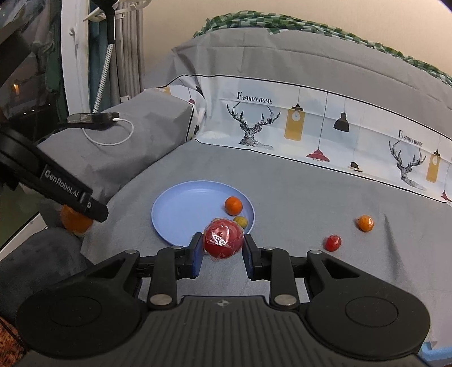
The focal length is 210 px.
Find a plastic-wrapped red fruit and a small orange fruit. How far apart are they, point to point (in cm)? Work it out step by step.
Plastic-wrapped red fruit: pixel (223, 236), depth ≈ 13.0 cm
Small orange fruit: pixel (233, 204), depth ≈ 41.2 cm
Offset across the image ≈ 1.8 cm
Depth offset = 41.2 − 13.0 = 28.2 cm
Total distance = √(offset across the image² + depth offset²) = √(1.8² + 28.2²) = 28.3 cm
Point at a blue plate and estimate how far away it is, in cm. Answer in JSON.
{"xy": [187, 207], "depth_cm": 43.1}
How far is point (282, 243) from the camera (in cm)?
37.3
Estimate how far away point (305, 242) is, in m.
0.374
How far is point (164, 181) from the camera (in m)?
0.506
